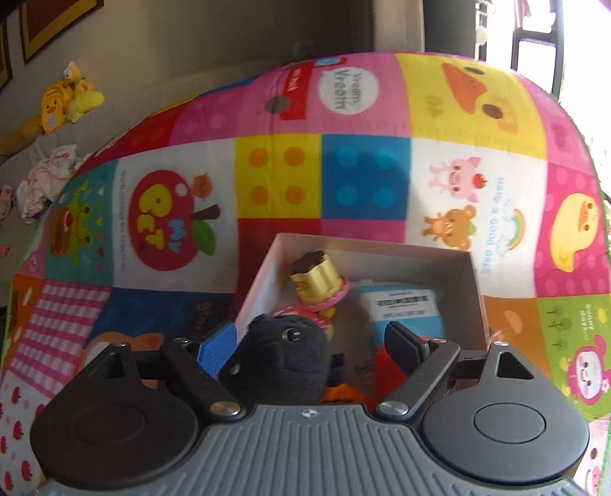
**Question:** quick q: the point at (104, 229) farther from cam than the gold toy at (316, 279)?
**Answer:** Yes

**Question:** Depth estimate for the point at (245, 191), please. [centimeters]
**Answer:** 32

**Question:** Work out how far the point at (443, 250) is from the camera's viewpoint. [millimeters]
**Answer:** 250

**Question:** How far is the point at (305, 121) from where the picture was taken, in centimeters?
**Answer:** 30

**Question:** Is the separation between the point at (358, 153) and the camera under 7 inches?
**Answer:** No

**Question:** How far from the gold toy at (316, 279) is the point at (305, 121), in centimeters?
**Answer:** 18

